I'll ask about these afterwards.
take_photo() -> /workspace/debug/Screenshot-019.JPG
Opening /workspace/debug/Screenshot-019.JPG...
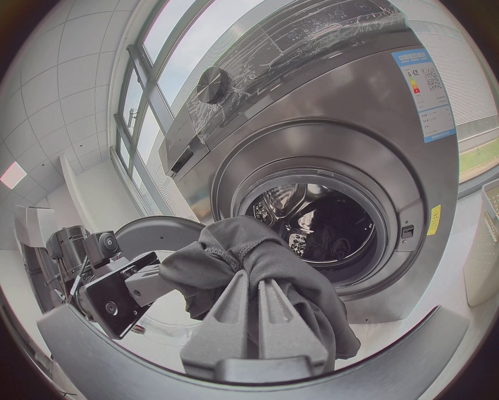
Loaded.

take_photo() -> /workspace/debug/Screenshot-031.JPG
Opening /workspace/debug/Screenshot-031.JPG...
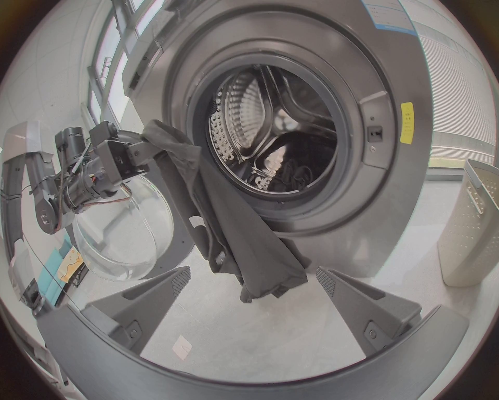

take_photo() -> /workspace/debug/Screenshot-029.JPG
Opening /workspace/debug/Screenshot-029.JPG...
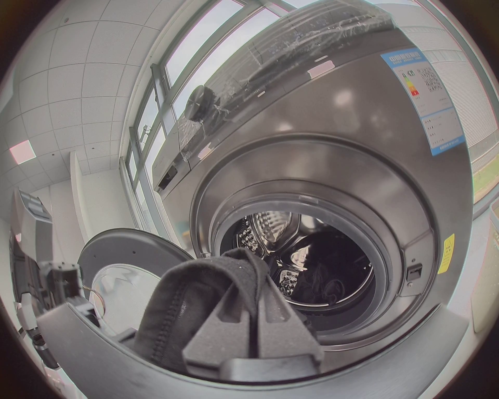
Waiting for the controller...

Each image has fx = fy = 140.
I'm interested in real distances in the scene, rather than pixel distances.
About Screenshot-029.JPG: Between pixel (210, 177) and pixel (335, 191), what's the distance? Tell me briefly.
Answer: Straight line: 18.3 centimeters.
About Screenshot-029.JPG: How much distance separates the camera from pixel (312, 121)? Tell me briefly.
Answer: Maybe 11.5 centimeters.
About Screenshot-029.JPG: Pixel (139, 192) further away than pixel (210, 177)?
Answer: yep
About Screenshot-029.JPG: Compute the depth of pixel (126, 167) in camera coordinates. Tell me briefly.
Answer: It's roughly 286.3 centimeters from the lens.
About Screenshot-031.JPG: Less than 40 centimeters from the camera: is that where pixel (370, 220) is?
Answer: yep
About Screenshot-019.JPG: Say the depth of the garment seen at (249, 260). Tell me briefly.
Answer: Somewhere near 8.3 centimeters.
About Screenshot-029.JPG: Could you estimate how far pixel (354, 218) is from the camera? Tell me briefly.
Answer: Around 12.1 centimeters.
